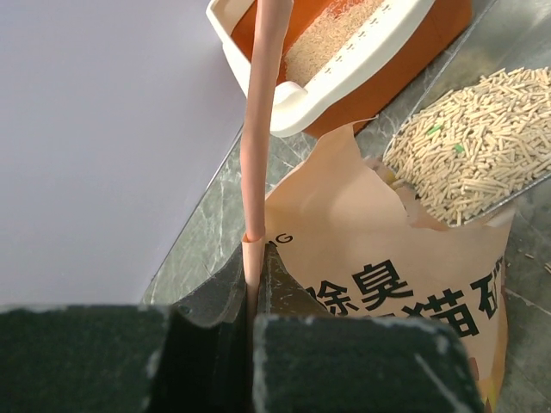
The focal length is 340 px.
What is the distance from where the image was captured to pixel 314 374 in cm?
3.0

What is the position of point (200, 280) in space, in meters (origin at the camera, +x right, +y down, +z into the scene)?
(-0.128, 0.123, 0.580)

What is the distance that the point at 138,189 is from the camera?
65.3 cm

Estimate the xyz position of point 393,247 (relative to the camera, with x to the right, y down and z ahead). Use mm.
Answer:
(57, 18, 160)

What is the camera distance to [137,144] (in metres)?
0.620

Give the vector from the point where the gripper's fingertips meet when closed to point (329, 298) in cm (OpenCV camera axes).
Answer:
(3.1, 2.4, 0.7)

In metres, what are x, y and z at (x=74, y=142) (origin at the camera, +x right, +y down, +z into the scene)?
(-0.338, -0.112, 0.565)

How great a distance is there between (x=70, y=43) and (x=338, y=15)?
1.423 feet

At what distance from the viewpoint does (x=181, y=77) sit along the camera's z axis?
0.613m

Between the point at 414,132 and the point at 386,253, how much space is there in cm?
6.1

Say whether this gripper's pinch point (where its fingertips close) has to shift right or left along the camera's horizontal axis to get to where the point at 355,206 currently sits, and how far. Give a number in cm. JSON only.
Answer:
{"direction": "right", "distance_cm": 4.3}

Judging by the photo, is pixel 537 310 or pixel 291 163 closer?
pixel 537 310

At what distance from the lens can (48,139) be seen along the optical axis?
0.545m

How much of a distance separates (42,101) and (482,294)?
62.2 centimetres

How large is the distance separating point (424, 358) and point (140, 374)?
26 mm

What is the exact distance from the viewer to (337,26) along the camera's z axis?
1.814 feet

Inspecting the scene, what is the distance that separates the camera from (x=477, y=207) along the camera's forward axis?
0.146m

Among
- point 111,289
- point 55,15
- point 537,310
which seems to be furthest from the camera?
point 111,289

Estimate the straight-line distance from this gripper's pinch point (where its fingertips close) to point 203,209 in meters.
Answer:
0.532

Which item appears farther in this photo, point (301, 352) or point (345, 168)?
point (345, 168)

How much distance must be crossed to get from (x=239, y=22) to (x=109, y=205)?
41.5 cm

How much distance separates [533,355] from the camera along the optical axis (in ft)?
0.790

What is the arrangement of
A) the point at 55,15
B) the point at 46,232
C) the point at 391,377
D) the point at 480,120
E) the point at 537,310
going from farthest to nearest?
the point at 46,232 > the point at 55,15 > the point at 537,310 > the point at 480,120 > the point at 391,377

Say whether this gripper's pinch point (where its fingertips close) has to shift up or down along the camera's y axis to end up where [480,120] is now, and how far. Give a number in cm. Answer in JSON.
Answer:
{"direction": "up", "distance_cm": 5.6}

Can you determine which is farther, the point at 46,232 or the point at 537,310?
the point at 46,232

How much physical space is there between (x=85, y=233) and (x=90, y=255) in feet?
0.163

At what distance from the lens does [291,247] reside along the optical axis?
14.6 centimetres
